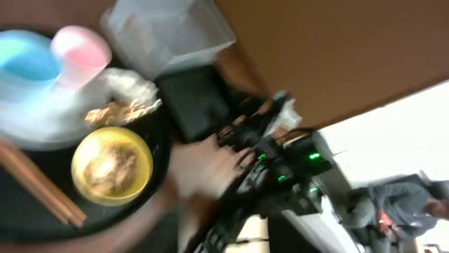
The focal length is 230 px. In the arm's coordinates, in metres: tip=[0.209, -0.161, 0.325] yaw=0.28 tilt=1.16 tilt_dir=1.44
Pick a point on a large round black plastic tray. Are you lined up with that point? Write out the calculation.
Large round black plastic tray: at (29, 223)
Where the gripper would land, going straight down: (55, 245)
Gap right in the image ≈ -0.037 m
Gap up in the image ≈ 0.024 m
Image right, in the arm's axes = (cos(yaw), sin(yaw)) = (cos(0.28), sin(0.28)) = (0.961, 0.276)
Image up, in the arm's axes = (-sin(yaw), cos(yaw)) = (-0.276, 0.961)
Move = gap right × image right + gap up × image up = -0.037 × (0.961, 0.276) + 0.024 × (-0.276, 0.961) = (-0.042, 0.013) m
Goal = tip + move = (0.209, -0.161) + (-0.042, 0.013) = (0.167, -0.148) m
Length of the move = √((-0.042)² + 0.013²) = 0.044 m
Lined up (within 0.02 m)? 0.044 ≥ 0.02, so no
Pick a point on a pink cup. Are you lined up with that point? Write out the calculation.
Pink cup: at (80, 46)
Where the gripper would land, going straight down: (55, 245)
Gap right in the image ≈ -0.071 m (measured parallel to the ground, though from here the point appears right of the landing spot)
Gap up in the image ≈ 0.276 m
Image right, in the arm's axes = (cos(yaw), sin(yaw)) = (cos(0.28), sin(0.28)) = (0.961, 0.276)
Image up, in the arm's axes = (-sin(yaw), cos(yaw)) = (-0.276, 0.961)
Move = gap right × image right + gap up × image up = -0.071 × (0.961, 0.276) + 0.276 × (-0.276, 0.961) = (-0.144, 0.246) m
Goal = tip + move = (0.209, -0.161) + (-0.144, 0.246) = (0.065, 0.085) m
Length of the move = √((-0.144)² + 0.246²) = 0.285 m
Lined up (within 0.02 m)? 0.285 ≥ 0.02, so no
